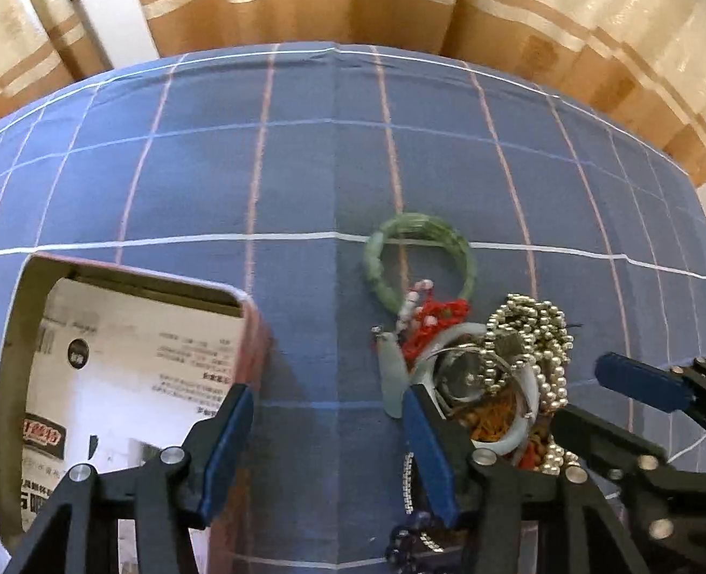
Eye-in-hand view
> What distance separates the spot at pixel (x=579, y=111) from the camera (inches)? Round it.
11 inches.
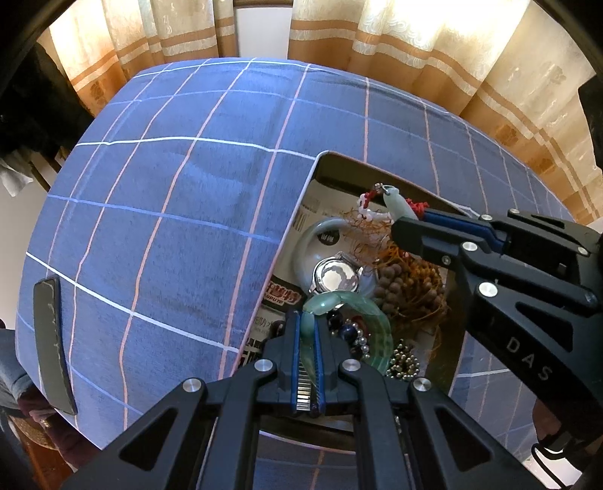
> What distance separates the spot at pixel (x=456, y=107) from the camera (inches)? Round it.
19 inches.
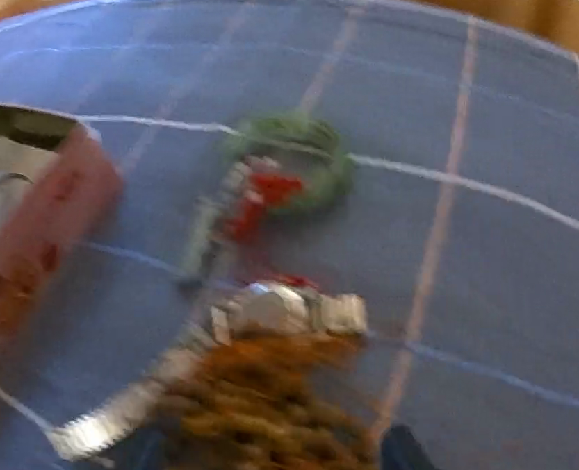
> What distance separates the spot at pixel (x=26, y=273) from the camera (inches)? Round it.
7 inches.
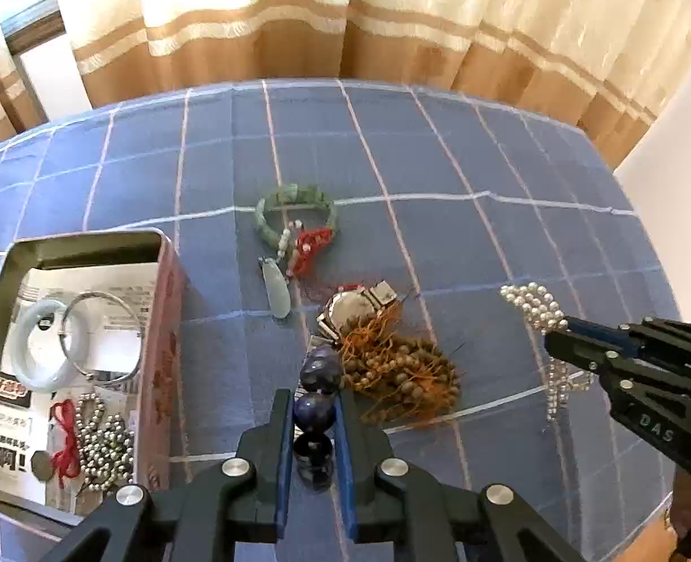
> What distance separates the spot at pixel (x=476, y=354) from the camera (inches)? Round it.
10 inches.
